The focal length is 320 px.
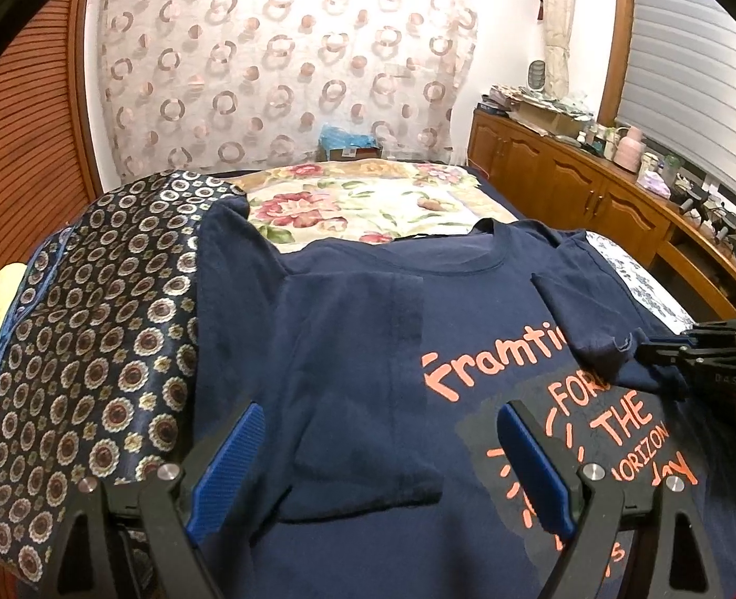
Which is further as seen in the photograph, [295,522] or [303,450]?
[303,450]

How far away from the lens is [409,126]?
1814 millimetres

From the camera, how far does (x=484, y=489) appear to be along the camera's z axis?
140 mm

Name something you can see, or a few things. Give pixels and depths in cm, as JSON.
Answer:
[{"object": "bed", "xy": [363, 198], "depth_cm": 104.8}]

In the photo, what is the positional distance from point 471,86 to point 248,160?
1.507m

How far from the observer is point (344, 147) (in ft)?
5.529

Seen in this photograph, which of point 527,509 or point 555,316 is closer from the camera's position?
point 527,509

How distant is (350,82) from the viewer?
62.45 inches

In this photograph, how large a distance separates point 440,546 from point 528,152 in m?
1.867

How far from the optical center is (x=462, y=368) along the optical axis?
202 mm

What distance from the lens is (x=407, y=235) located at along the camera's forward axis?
86.2 centimetres

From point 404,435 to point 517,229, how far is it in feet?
0.915

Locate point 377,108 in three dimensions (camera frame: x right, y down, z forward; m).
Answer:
(0.045, -1.157, 1.715)

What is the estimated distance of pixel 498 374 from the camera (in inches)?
7.85

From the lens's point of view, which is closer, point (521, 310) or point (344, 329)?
point (344, 329)

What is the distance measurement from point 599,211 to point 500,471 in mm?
1451

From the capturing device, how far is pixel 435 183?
3.956 feet

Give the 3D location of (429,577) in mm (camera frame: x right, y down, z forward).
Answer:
(27, 127, 105)
